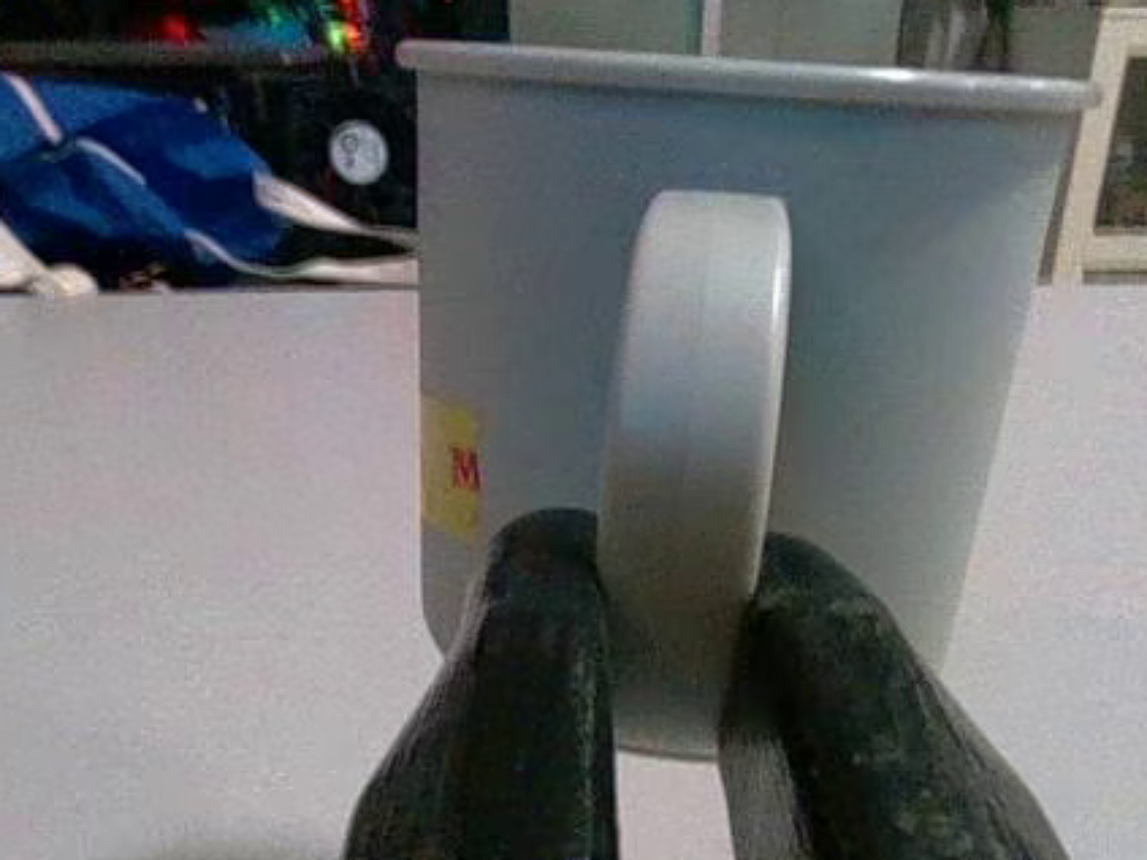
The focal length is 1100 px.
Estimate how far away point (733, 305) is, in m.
0.085
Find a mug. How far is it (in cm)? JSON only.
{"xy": [752, 324], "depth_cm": 8.4}
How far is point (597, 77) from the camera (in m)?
0.100
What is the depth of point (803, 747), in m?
0.069
